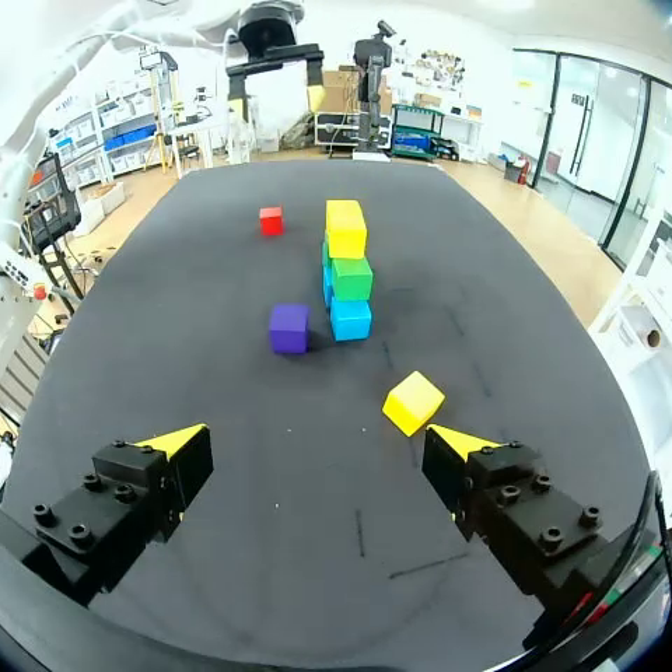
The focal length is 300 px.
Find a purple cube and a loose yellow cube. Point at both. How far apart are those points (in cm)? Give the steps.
Purple cube: pixel (289, 329), depth ≈ 23.7 cm
Loose yellow cube: pixel (413, 401), depth ≈ 19.2 cm
Offset across the image ≈ 10.2 cm
Depth offset = 23.7 − 19.2 = 4.5 cm
Straight-line distance = √(offset across the image² + depth offset²) = √(10.2² + 4.5²) = 11.1 cm
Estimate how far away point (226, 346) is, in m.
0.26
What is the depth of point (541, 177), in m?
3.34
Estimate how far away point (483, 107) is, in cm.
329.2
